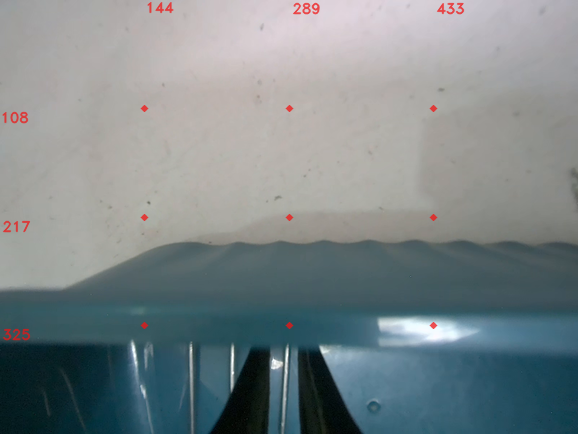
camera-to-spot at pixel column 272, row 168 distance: 9.2 centimetres
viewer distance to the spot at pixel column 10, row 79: 9.0 centimetres
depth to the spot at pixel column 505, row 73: 8.1 centimetres
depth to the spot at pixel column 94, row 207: 9.9 centimetres
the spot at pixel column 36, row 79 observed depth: 9.0 centimetres
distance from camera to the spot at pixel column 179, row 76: 8.7 centimetres
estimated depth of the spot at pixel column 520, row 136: 8.5 centimetres
